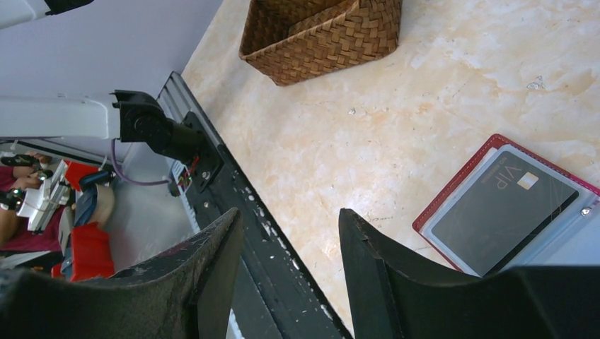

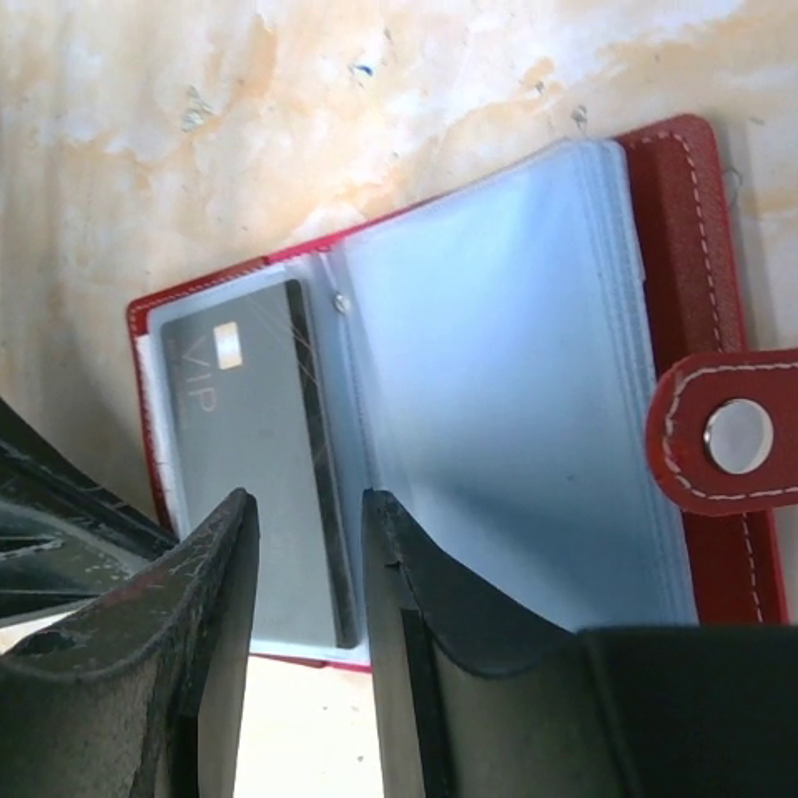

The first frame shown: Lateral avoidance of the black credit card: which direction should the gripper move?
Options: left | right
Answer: left
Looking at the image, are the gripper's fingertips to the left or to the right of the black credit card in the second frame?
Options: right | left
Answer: right
